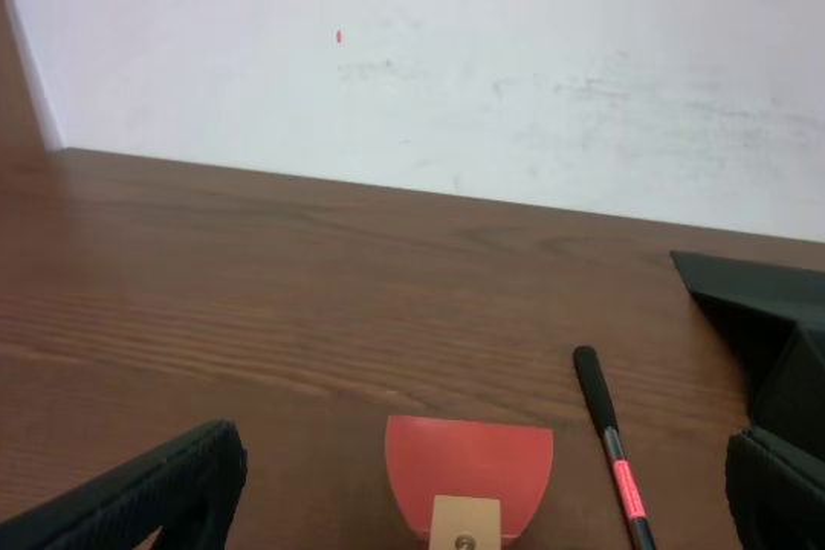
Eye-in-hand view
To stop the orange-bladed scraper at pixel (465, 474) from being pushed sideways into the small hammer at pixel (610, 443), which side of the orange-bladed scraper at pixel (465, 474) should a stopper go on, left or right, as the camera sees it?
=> right
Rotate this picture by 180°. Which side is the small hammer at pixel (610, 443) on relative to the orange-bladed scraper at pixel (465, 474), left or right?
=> left
